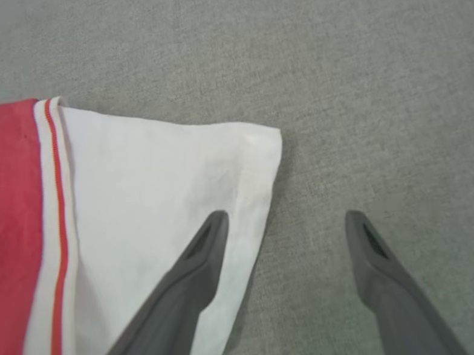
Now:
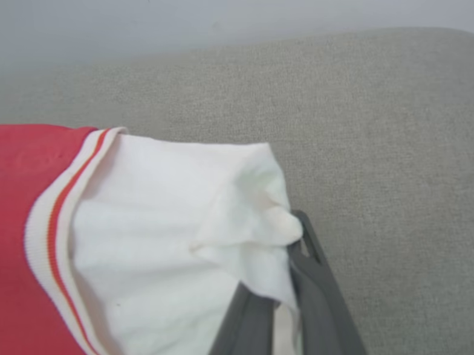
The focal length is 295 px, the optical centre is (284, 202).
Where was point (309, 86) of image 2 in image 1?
out of view
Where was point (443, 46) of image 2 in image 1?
out of view
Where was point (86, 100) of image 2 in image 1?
out of view
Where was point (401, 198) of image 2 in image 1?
out of view
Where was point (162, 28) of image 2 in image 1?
out of view
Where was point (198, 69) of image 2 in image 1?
out of view
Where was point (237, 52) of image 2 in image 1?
out of view
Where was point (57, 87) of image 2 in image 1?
out of view
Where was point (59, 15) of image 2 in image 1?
out of view
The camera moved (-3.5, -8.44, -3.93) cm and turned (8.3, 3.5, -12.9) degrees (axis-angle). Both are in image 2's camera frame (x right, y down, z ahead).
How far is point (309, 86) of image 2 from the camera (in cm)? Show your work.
Match in image 1: out of view, so can't triangulate
Depth ≈ 28.0 cm
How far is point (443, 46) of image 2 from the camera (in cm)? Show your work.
Match in image 1: out of view, so can't triangulate
Depth ≈ 30.6 cm
